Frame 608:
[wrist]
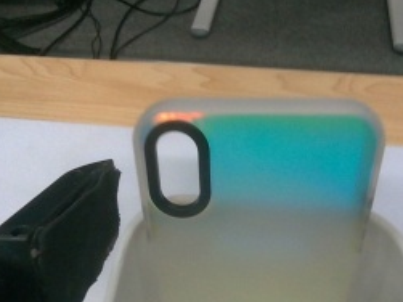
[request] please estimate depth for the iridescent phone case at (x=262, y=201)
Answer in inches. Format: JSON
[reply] {"result_in": 4.3}
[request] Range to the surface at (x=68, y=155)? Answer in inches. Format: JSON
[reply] {"result_in": 10.5}
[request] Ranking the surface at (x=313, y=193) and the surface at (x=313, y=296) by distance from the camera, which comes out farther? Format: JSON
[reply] {"result": "surface at (x=313, y=296)"}
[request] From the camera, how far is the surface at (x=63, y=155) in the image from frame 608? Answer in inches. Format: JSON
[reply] {"result_in": 10.5}
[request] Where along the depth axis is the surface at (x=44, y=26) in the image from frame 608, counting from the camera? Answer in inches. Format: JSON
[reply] {"result_in": 57.5}
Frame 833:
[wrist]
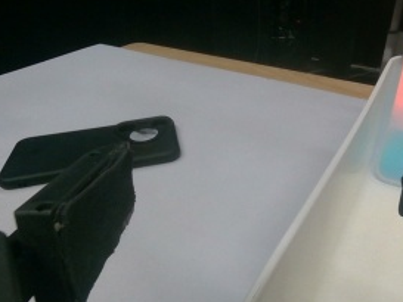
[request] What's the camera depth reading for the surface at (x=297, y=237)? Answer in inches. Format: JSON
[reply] {"result_in": 4.6}
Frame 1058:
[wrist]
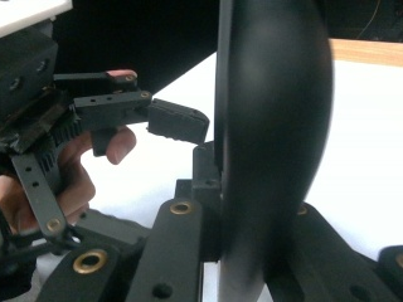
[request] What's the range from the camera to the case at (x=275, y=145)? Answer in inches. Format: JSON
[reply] {"result_in": 1.7}
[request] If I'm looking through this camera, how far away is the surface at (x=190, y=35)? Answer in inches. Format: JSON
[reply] {"result_in": 48.4}
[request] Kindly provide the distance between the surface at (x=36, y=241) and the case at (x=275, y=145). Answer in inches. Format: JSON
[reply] {"result_in": 4.7}
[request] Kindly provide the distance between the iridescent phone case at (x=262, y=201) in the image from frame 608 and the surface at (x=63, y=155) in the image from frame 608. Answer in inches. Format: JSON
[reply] {"result_in": 7.8}
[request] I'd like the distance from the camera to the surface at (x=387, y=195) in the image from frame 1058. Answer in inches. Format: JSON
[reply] {"result_in": 9.6}
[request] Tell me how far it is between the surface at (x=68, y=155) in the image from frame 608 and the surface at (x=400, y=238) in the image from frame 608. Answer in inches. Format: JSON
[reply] {"result_in": 9.0}
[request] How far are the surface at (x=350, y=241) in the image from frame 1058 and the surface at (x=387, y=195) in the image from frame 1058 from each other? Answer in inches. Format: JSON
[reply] {"result_in": 2.2}
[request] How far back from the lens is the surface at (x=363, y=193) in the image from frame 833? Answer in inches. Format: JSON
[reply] {"result_in": 9.9}
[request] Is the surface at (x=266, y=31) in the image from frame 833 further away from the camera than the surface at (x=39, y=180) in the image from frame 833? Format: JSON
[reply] {"result": true}
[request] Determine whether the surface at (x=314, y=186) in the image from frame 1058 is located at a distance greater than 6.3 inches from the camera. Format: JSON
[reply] {"result": true}
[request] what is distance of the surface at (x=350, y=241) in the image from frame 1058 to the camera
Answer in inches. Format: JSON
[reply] {"result_in": 8.9}
